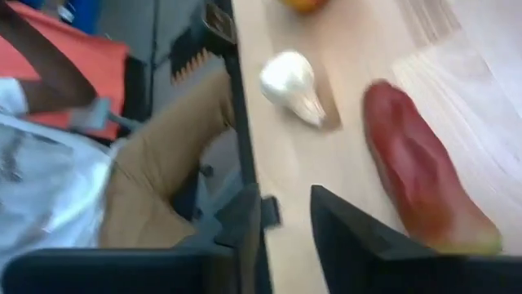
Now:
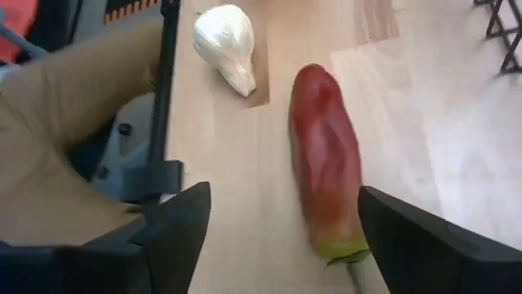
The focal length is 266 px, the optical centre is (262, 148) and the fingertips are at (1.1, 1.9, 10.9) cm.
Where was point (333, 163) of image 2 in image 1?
[425, 175]
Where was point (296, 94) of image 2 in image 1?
[367, 114]
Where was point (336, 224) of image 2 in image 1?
[444, 232]
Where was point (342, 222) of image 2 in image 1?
[452, 229]
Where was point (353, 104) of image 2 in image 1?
[429, 109]
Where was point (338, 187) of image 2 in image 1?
[437, 197]
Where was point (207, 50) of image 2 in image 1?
[274, 93]
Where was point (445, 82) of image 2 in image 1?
out of view
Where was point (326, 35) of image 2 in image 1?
[382, 48]
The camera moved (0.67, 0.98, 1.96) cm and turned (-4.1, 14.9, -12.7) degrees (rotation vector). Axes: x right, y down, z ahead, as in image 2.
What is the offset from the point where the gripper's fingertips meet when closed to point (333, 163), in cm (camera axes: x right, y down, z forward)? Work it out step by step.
Match in image 1: (425, 175)
Lens distortion: small
Corrected for the turn = (425, 175) rotated by (4.1, -14.9, 12.7) degrees = (334, 178)
Disparity in y = 178 - 163 = 15 px
Pixels from centre = 178 - 148 = 30 px
Depth = (focal length * move down - pixels from centre * move ahead) / disparity = (266 * 0.98 - 30 * 1.96) / 15 = (260.68 - 58.8) / 15 = 201.88 / 15 = 13.5 cm
Right of the camera = (x - centre x) * depth / focal length = (333 - 262) * 13.5 / 266 = 3.6 cm
Down from the camera = (y - centre y) * depth / focal length = (163 - 148) * 13.5 / 266 = 0.8 cm
From the fingertips = (right, down, depth) - fingertips = (3.6, 0.8, 13.5) - (1.1, 1.9, 10.9) = (2.5, -1.1, 2.6) cm
Would the fingertips close on that exact spot? no
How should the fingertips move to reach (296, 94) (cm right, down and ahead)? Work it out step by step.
Match in image 1: (367, 114)
Lens distortion: small
Corrected for the turn = (367, 114) rotated by (4.1, -14.9, 12.7) degrees = (301, 113)
Disparity in y = 113 - 94 = 19 px
Pixels from centre = 113 - 148 = -35 px
Depth = (focal length * move down - pixels from centre * move ahead) / disparity = (266 * 0.98 - (-35) * 1.96) / 19 = (260.68 - (-68.6)) / 19 = 329.28 / 19 = 17.3 cm
Right of the camera = (x - centre x) * depth / focal length = (296 - 262) * 17.3 / 266 = 2.2 cm
Down from the camera = (y - centre y) * depth / focal length = (94 - 148) * 17.3 / 266 = -3.5 cm
From the fingertips = (right, down, depth) - fingertips = (2.2, -3.5, 17.3) - (1.1, 1.9, 10.9) = (1.1, -5.4, 6.4) cm
Would the fingertips close on that exact spot? no
